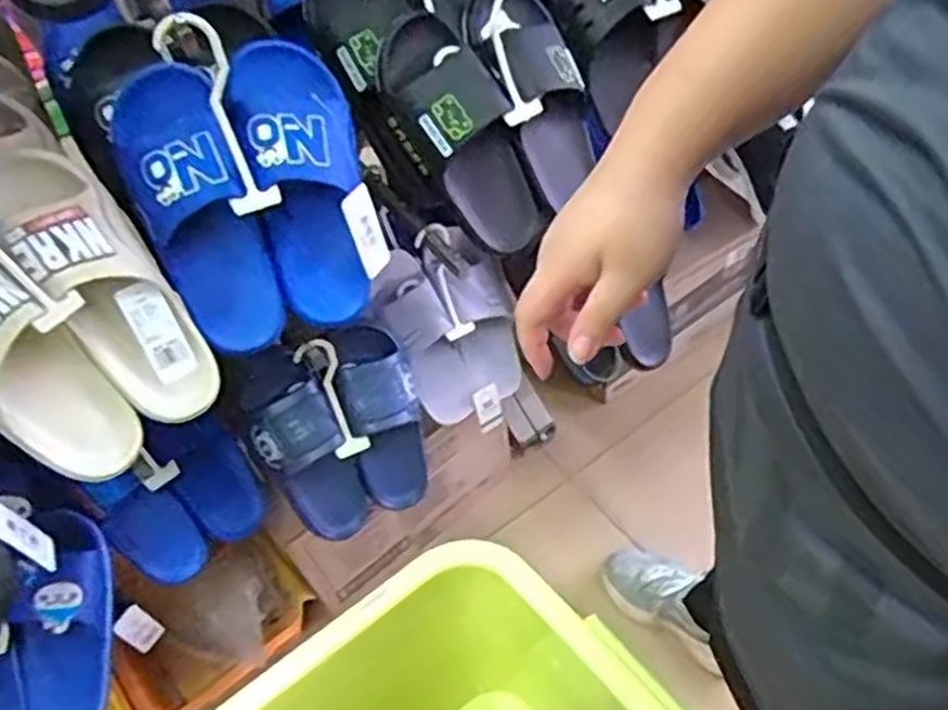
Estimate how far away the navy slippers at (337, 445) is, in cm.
100.6
